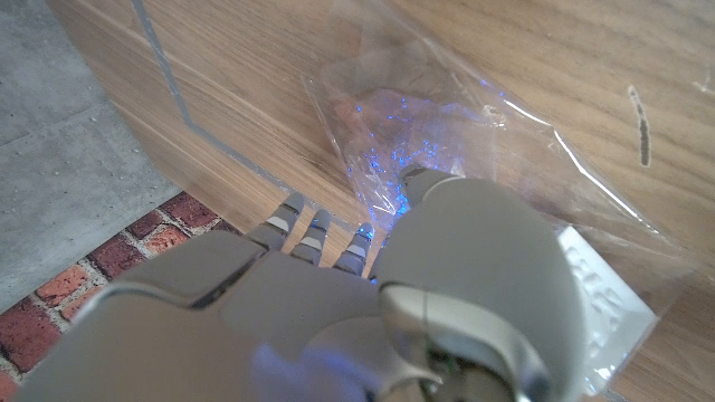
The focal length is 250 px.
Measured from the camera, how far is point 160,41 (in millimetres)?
241

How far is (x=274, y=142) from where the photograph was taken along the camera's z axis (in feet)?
0.824

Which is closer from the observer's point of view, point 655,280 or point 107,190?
point 655,280

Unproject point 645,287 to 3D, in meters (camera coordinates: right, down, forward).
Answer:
(0.169, 0.043, 0.148)

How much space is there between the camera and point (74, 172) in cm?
44.2

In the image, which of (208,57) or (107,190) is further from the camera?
(107,190)

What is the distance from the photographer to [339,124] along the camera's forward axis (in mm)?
186

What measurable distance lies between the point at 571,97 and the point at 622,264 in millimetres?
103

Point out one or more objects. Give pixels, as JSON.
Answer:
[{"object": "box", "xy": [610, 296]}]

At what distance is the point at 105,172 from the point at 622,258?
2.423 ft

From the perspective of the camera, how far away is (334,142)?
0.203 m

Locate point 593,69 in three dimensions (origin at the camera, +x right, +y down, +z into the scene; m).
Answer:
(0.093, -0.052, 0.100)

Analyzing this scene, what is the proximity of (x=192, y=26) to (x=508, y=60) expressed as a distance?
0.782ft

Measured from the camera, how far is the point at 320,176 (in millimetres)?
249

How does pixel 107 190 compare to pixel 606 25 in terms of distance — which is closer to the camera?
pixel 606 25

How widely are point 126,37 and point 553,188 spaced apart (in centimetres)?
41.6

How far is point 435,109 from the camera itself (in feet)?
0.453

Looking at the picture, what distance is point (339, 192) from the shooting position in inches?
9.81
